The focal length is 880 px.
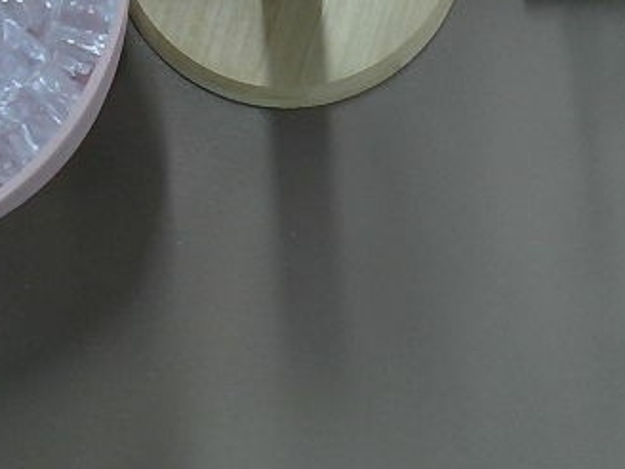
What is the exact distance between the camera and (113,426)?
35.4cm

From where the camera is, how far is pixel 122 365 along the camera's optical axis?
1.174 ft

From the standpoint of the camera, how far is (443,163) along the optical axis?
0.378m

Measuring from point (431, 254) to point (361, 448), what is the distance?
86mm

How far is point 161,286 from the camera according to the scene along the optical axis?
1.193ft

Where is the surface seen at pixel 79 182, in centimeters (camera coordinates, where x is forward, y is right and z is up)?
(36.8, -9.8, 2.2)

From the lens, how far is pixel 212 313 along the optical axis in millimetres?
363

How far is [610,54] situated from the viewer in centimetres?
38.9

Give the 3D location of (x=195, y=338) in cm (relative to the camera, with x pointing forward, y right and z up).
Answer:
(36.1, -4.9, -4.3)

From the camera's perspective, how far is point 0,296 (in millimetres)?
359

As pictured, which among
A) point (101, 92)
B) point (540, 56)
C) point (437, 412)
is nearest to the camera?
point (101, 92)

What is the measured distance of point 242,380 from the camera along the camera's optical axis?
360 millimetres

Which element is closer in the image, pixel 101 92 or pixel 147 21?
pixel 101 92

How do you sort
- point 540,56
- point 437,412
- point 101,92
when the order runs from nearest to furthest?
point 101,92, point 437,412, point 540,56

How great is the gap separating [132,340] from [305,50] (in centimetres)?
13.9

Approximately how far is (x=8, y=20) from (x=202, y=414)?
168mm

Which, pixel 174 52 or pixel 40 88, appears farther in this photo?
pixel 174 52

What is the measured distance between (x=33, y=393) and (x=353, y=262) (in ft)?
0.472

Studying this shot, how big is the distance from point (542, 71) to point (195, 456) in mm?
217

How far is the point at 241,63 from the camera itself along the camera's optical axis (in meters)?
0.370

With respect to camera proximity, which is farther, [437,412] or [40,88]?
[437,412]

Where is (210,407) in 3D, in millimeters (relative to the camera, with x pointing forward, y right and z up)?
(357, -42, -71)

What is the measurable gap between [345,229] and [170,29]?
0.110 meters
